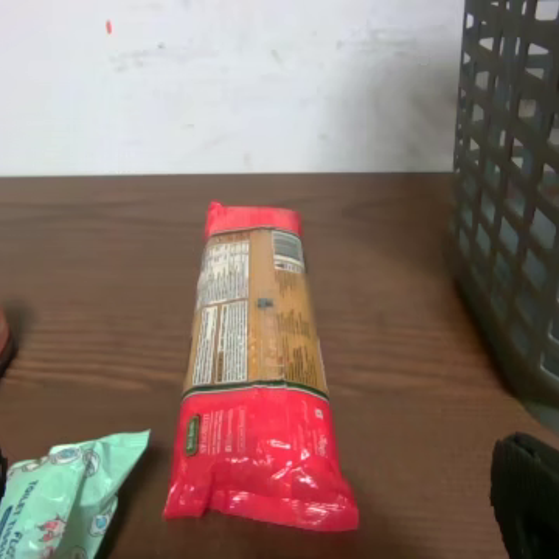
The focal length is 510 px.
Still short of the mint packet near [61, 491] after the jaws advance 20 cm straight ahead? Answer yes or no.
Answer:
no
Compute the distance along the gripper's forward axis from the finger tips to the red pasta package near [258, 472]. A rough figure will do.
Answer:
about 11 cm
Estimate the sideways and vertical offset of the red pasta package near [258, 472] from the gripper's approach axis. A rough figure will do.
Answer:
1 cm to the right, then 12 cm down
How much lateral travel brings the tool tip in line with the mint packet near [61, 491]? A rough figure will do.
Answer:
8 cm to the left
